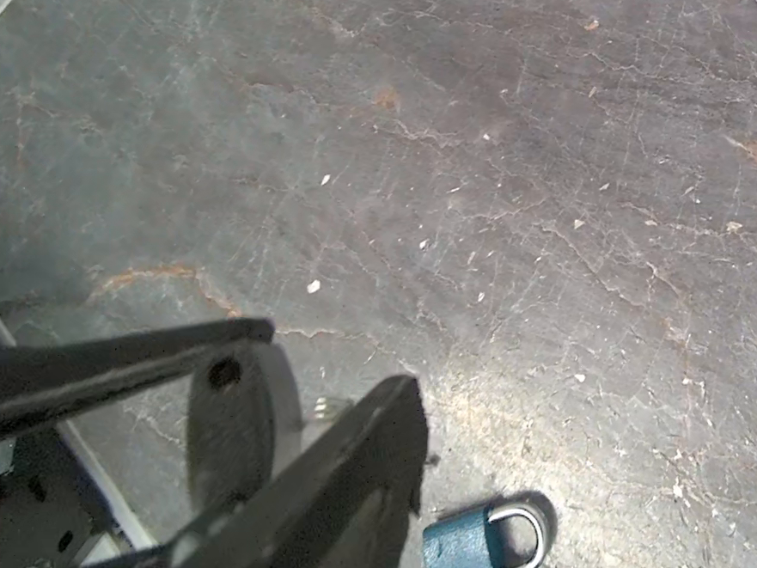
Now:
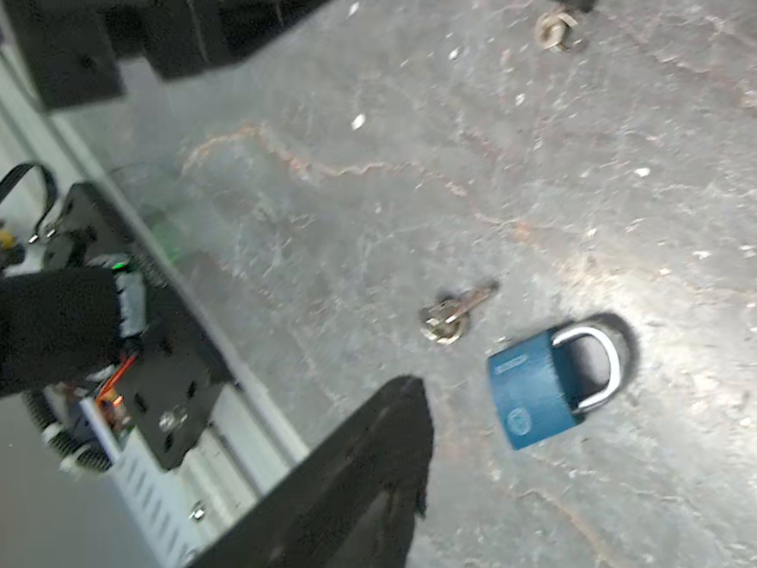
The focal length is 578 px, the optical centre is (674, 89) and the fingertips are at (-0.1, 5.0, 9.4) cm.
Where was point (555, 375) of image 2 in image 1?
[487, 549]
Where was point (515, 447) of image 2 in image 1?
out of view
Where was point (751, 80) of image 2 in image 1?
[674, 319]
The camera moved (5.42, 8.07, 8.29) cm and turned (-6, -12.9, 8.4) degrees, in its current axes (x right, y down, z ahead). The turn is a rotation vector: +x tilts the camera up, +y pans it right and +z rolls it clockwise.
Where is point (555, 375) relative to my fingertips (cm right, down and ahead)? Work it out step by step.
Match in image 1: (487, 549)
Lens distortion: small
With the camera's turn undone = (487, 549) rotated by (6, 12.9, -8.4) degrees = (688, 456)
Shift in x = 688 - 555 = 133 px
Pixels from centre = 688 - 674 = 14 px
Depth = (focal length * move right - pixels from centre * move ahead) / shift = (578 * 5.42 - 14 * 8.29) / 133 = (3132.76 - 116.06) / 133 = 3016.7 / 133 = 22.7 cm
Right of the camera ~ -4.7 cm
Down from the camera ~ 10.5 cm
Offset = (right, down, depth) - fingertips = (-4.7, 10.5, 22.7) - (-0.1, 5.0, 9.4) = (-4.6, 5.5, 13.3) cm
Between the fingers? no
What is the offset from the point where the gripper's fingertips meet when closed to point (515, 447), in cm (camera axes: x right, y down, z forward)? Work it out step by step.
Match in image 1: out of view, so can't triangulate
Depth ~ 24.1 cm
Right of the camera ~ -6.7 cm
Down from the camera ~ 14.0 cm
Offset = (right, down, depth) - fingertips = (-6.7, 14.0, 24.1) - (-0.1, 5.0, 9.4) = (-6.6, 9.0, 14.7) cm
Between the fingers? no
